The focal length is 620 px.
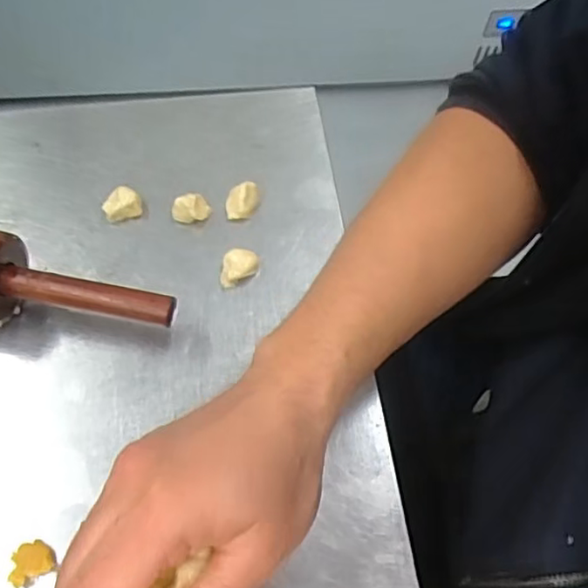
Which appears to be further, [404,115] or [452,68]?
[452,68]

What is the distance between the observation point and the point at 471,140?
1.130 feet

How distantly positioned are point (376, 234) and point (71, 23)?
155.6 cm

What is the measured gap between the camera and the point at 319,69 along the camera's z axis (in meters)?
2.23

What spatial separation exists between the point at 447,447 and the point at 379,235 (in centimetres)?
23.2

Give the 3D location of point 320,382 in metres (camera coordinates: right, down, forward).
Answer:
(0.013, 0.042, 0.292)

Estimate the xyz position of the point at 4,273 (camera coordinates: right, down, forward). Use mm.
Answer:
(-185, -13, 395)

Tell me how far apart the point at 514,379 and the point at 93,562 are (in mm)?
287

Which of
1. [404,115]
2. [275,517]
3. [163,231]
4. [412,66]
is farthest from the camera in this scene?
[412,66]

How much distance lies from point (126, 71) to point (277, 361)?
1.76 m

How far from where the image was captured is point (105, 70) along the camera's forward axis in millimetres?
1806

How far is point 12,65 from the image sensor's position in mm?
1622

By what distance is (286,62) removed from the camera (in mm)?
2173

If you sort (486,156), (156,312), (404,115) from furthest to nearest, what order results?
(404,115), (156,312), (486,156)

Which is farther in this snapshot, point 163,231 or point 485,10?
point 485,10

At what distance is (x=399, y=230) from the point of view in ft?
1.08

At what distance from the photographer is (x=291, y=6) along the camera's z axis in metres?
2.02

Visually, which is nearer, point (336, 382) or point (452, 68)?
point (336, 382)

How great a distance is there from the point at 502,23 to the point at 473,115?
172.7 cm

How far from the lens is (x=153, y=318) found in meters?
0.39

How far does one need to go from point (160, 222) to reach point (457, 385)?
0.28 m

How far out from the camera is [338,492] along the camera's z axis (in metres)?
0.38

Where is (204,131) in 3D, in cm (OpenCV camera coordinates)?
(-7.3, -13.3, 50.5)
